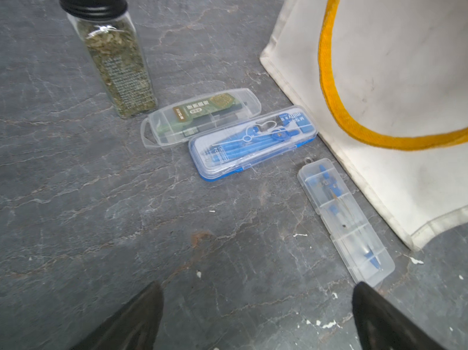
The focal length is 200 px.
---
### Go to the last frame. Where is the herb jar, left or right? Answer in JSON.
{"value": "left"}

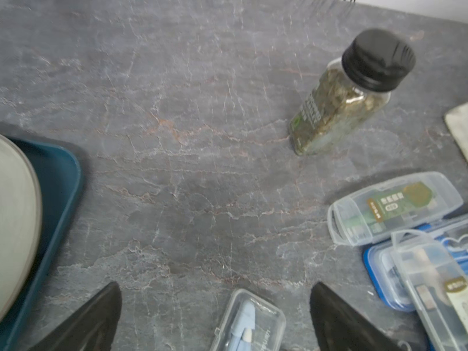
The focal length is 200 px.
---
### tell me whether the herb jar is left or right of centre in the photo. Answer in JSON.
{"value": "right"}

